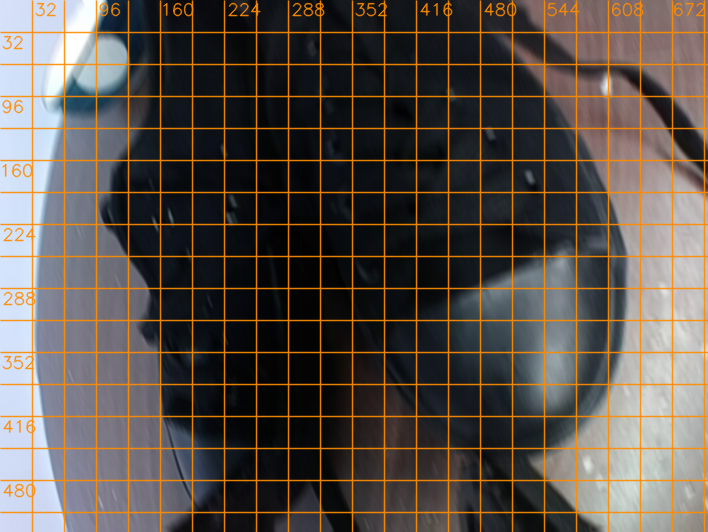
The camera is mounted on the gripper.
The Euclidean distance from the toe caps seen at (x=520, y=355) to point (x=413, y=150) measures 2.4 inches.
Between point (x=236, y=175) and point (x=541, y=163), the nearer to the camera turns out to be point (x=541, y=163).
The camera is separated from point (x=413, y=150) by 3.8 inches.
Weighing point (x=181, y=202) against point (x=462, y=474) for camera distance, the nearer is point (x=462, y=474).
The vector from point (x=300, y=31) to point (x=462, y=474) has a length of 6.0 inches.
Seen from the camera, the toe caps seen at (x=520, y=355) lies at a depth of 3.4 inches.
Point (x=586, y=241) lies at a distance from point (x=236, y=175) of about 4.4 inches.
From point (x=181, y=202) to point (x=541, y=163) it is 4.5 inches.
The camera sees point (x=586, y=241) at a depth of 3.2 inches.
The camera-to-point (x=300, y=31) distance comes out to 4.4 inches.
